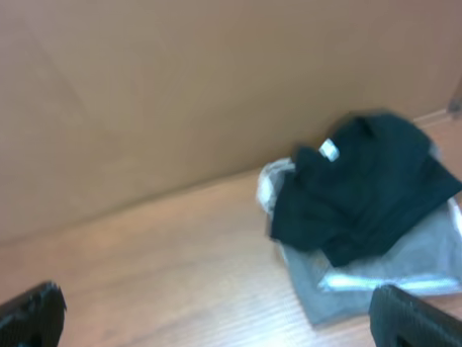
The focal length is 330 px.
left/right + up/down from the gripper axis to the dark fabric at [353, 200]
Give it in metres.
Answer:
Right by 0.200 metres / down by 0.158 metres
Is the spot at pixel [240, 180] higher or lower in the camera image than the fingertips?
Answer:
Higher
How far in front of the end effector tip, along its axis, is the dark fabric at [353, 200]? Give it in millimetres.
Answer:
Around 359 millimetres
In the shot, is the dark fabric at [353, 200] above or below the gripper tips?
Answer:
Above
